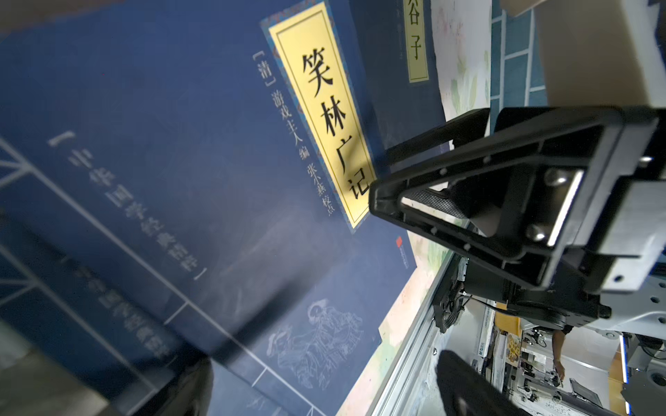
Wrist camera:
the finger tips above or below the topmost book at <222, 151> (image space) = below
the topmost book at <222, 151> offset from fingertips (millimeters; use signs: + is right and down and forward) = [-38, -71, 25]
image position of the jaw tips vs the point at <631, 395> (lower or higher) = higher
